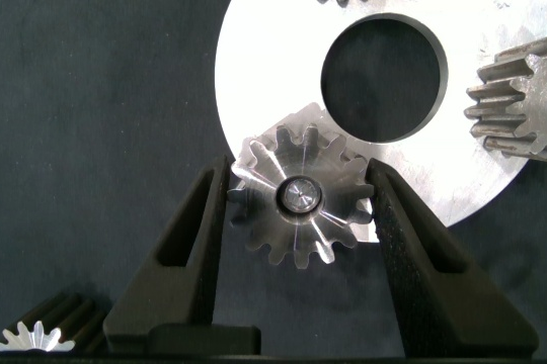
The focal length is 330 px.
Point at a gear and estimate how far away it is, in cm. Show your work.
Pixel: (534, 110)
Edges: (529, 43), (529, 157)
Span in pixels = 157 - 43 = 114 px
True span: about 3.9 cm
Distance = focal length * true span / span in pixels = 330 * 3.9 / 114 = 11.3 cm
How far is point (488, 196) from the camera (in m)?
0.138
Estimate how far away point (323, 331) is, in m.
0.165
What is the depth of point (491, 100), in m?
0.122
